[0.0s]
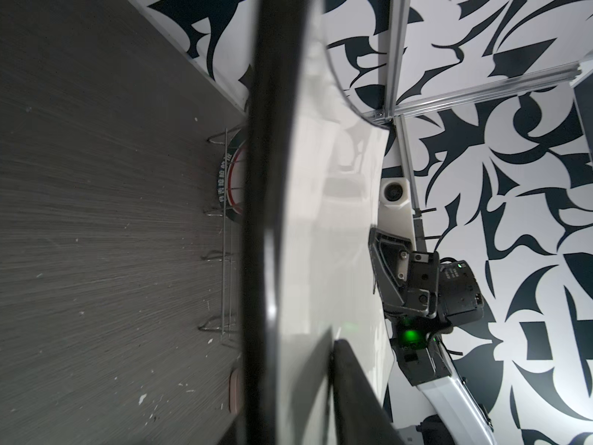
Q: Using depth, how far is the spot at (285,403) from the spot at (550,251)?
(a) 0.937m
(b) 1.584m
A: (a) 0.937m
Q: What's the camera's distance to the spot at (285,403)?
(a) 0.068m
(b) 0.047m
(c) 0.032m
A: (a) 0.068m
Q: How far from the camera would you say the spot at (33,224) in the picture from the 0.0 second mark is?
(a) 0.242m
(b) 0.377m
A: (a) 0.242m
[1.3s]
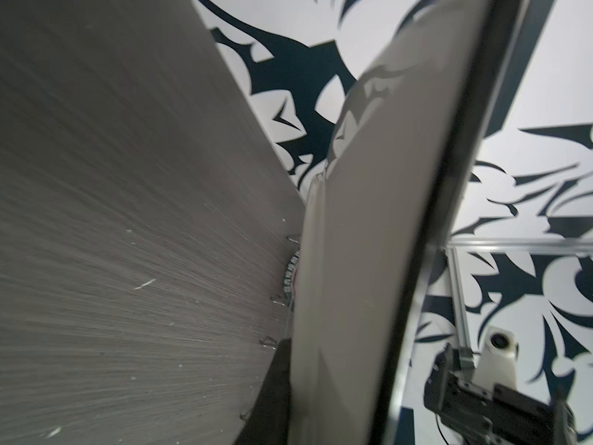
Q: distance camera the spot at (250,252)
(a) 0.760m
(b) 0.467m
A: (b) 0.467m
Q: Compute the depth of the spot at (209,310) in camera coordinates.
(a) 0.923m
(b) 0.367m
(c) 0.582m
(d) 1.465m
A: (b) 0.367m
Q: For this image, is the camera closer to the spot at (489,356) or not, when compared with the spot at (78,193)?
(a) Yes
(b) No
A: (b) No
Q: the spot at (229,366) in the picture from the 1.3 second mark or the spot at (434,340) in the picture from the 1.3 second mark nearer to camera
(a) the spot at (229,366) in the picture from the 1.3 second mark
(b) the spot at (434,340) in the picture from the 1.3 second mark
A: (a) the spot at (229,366) in the picture from the 1.3 second mark
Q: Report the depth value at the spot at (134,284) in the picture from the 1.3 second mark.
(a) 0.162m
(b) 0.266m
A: (b) 0.266m
